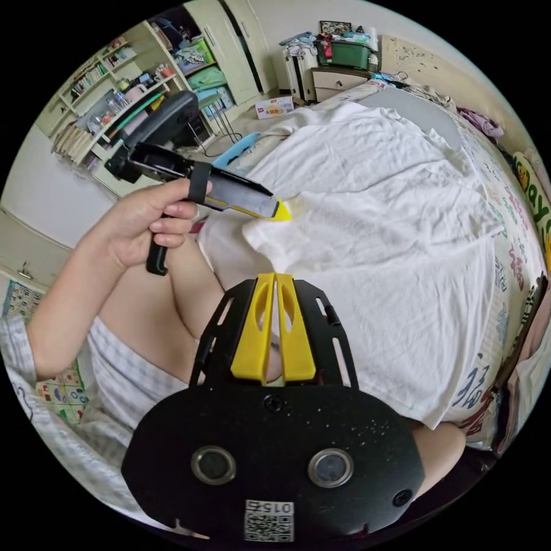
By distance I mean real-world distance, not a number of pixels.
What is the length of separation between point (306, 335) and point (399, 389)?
222 millimetres

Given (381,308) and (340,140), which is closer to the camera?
(381,308)

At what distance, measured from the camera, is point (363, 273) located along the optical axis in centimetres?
20.3

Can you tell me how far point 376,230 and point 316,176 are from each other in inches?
5.80

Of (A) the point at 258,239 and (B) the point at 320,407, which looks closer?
(B) the point at 320,407

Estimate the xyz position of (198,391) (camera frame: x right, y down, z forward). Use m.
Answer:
(-0.028, 0.041, 0.046)

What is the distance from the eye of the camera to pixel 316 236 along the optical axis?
23.2cm

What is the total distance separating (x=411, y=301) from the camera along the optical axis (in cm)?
17.6

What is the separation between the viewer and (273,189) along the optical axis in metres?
0.274

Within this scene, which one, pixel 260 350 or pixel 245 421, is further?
pixel 260 350

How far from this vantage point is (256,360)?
0.063 metres

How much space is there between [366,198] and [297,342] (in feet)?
0.889

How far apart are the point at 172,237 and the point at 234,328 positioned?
0.129 meters

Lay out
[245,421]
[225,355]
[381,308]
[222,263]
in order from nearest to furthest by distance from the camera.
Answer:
[245,421] < [225,355] < [381,308] < [222,263]

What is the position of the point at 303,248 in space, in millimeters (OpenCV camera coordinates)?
(40, -39, 231)

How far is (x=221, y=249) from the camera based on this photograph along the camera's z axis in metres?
0.262

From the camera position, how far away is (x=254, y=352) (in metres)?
0.066

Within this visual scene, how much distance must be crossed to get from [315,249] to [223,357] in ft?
0.641

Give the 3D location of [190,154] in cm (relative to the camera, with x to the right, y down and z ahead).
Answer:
(-94.2, -134.4, 137.9)

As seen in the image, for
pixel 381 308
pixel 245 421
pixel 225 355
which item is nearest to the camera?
pixel 245 421

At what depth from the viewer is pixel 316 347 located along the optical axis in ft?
0.221

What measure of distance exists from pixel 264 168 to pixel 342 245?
226mm

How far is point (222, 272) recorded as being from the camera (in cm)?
25.5
